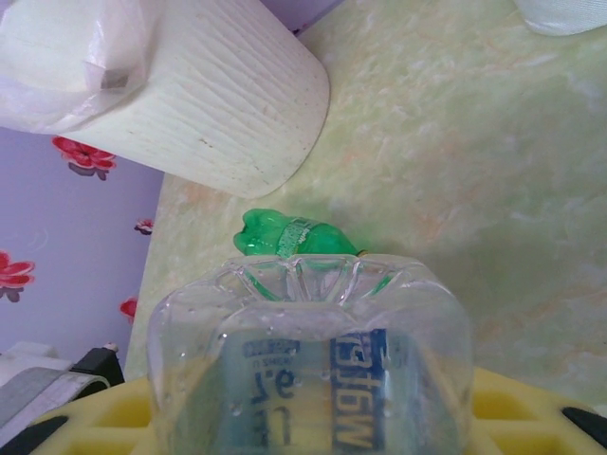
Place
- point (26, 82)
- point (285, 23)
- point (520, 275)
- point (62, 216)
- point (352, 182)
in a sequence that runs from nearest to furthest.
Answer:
1. point (520, 275)
2. point (26, 82)
3. point (352, 182)
4. point (285, 23)
5. point (62, 216)

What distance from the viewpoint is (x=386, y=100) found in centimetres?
39.2

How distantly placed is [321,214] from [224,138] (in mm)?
132

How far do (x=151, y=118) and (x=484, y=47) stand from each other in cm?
30.9

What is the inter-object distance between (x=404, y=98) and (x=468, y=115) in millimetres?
78

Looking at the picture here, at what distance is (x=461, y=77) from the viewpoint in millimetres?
334

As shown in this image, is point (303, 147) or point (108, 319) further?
point (108, 319)

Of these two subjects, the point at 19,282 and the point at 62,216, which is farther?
the point at 62,216

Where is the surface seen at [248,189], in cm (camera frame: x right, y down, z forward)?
(-7.5, -5.0, 47.7)

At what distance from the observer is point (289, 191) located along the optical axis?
0.463 metres

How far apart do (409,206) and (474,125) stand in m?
0.087

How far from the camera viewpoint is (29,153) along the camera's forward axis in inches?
26.66

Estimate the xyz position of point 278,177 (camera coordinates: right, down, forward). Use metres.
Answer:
(-0.035, -0.063, 0.463)

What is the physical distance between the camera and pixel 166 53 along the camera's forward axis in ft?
1.020

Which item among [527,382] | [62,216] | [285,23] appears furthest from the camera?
[62,216]

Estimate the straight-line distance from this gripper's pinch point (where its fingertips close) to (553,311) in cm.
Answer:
21.1

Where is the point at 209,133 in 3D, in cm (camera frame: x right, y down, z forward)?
(-10.0, -9.8, 37.9)

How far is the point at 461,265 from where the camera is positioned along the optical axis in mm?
285

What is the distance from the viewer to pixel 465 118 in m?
0.320

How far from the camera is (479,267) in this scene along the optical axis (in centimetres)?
27.4

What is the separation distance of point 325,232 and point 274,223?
0.195 ft

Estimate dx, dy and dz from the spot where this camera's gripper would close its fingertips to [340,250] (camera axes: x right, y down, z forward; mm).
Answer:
(29, -16, 240)

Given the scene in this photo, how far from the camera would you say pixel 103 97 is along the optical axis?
30.2 cm

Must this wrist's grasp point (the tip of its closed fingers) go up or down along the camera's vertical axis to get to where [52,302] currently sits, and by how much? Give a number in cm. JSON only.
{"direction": "down", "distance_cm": 9.7}

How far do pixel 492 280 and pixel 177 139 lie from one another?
314mm

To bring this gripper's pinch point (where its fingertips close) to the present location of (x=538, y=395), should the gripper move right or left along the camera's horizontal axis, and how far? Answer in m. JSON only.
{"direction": "right", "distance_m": 0.040}

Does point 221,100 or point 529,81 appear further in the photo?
point 221,100
